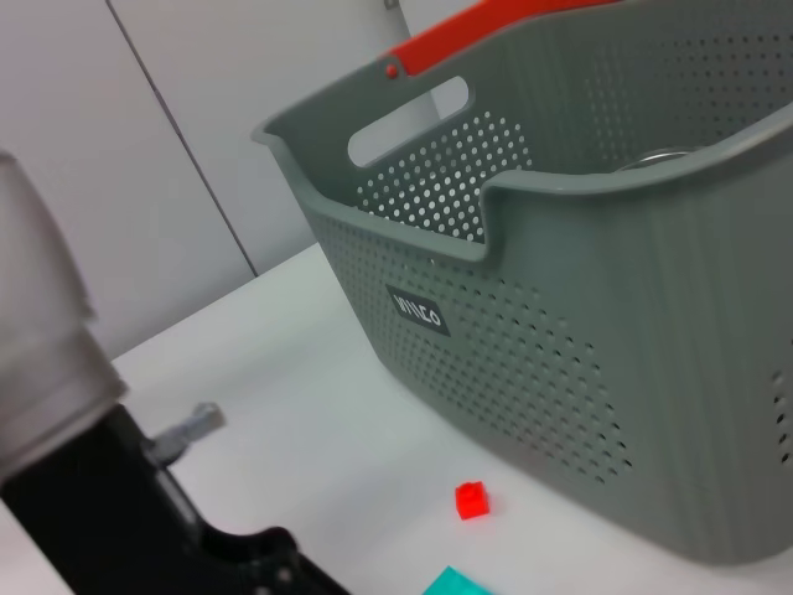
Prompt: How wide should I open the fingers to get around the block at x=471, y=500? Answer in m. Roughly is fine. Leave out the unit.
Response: 0.02

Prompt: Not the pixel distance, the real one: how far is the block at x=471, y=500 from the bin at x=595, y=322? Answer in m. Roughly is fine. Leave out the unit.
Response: 0.16

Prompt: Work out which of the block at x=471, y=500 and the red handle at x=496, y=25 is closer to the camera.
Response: block

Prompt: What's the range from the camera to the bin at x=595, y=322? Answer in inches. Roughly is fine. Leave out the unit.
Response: 11

